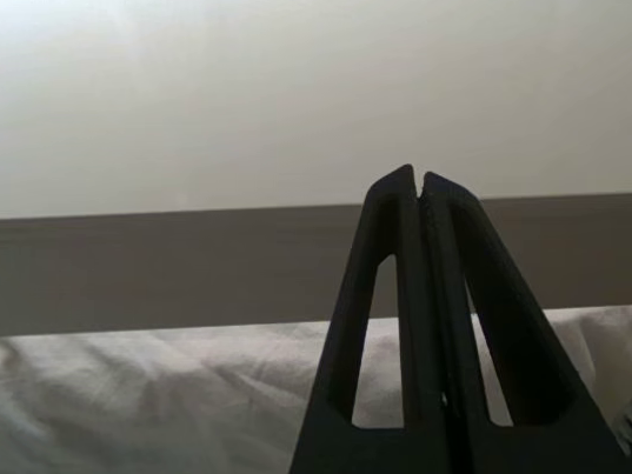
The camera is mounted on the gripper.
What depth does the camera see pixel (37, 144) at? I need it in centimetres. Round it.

43 centimetres.

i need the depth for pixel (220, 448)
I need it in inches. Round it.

28 inches.

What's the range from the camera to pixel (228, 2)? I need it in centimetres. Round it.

54 centimetres.

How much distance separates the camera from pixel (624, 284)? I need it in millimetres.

438 millimetres.

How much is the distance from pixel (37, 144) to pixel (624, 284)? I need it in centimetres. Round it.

34 centimetres.

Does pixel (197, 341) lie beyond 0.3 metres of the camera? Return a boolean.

True

